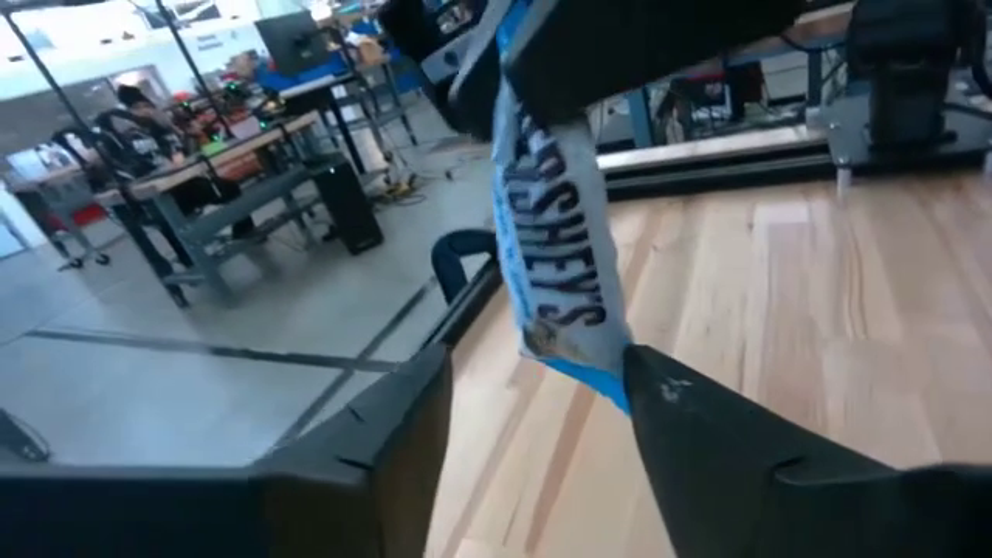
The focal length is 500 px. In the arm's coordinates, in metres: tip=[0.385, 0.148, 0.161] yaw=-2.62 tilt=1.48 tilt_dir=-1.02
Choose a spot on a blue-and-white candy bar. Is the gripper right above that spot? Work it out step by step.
Blue-and-white candy bar: pixel (554, 265)
Spot straight below the gripper: below the image
Offset right in the image ≈ 0.007 m
Offset up in the image ≈ 0.009 m
Image right, in the arm's axes = (cos(yaw), sin(yaw)) = (cos(-2.62), sin(-2.62)) = (-0.867, -0.498)
Image up, in the arm's axes = (-sin(yaw), cos(yaw)) = (0.498, -0.867)
Move = offset right × image right + offset up × image up = 0.007 × (-0.867, -0.498) + 0.009 × (0.498, -0.867) = (-0.002, -0.011) m
Target = tip + move = (0.385, 0.148) + (-0.002, -0.011) = (0.383, 0.137) m
Length of the move = √((-0.002)² + (-0.011)²) = 0.011 m
Lined up (within 0.02 m)? 0.011 < 0.02, so yes
